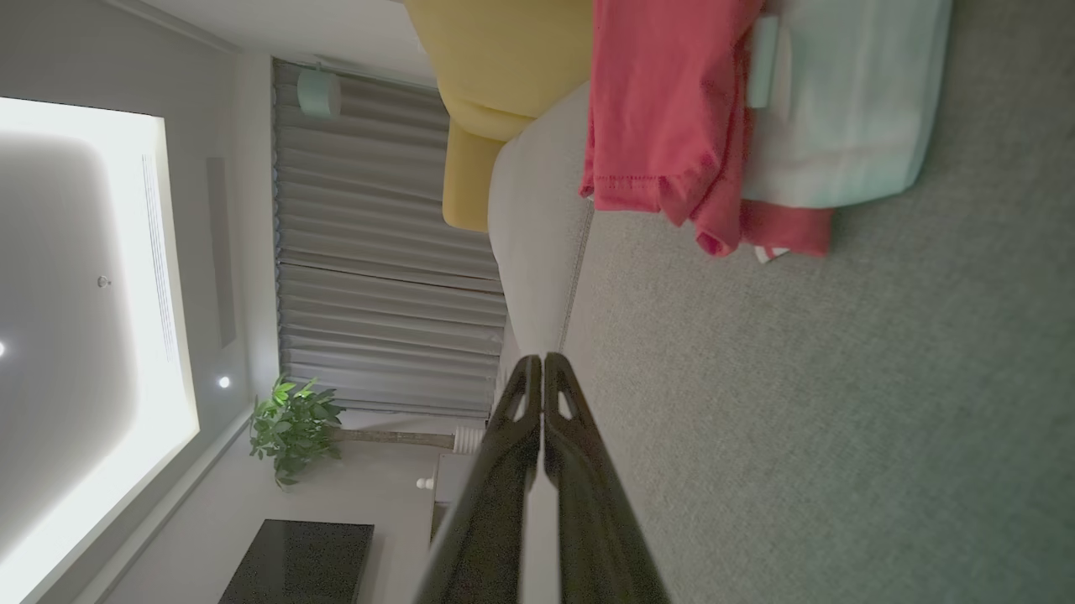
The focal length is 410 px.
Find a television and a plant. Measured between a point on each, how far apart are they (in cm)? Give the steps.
Television: at (304, 560), depth ≈ 251.9 cm
Plant: at (296, 416), depth ≈ 325.0 cm
Difference in the image plane ≈ 88.6 cm
Depth difference = 325.0 − 251.9 = 73.1 cm
Total distance = √(difference in the image plane² + depth difference²) = √(88.6² + 73.1²) = 114.9 cm
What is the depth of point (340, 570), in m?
2.50
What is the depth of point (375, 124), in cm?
331.5
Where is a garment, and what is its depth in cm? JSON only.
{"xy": [669, 116], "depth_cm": 15.6}
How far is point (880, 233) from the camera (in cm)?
11.4
